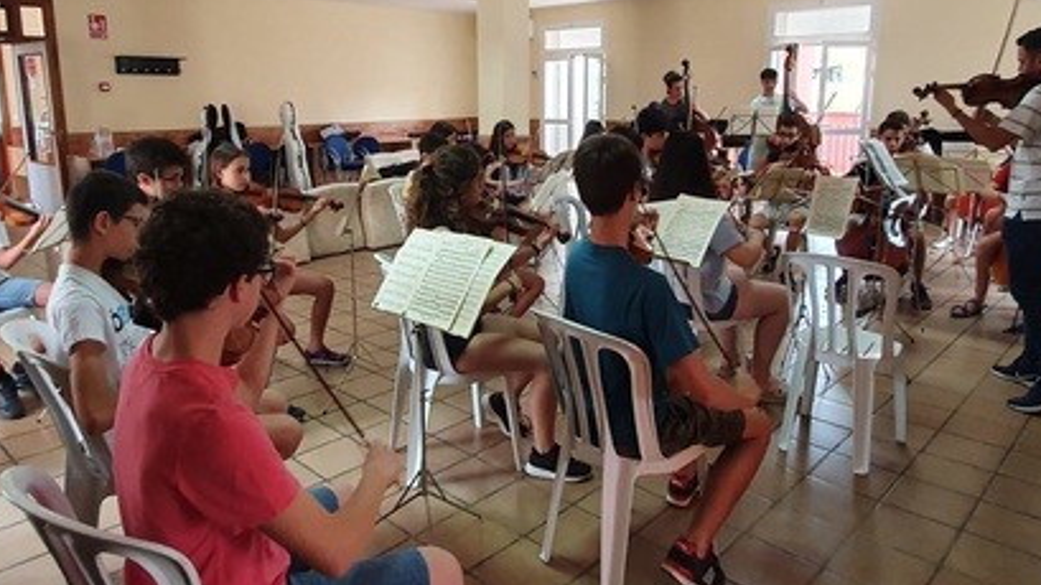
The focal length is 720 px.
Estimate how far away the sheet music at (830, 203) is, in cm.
312.7
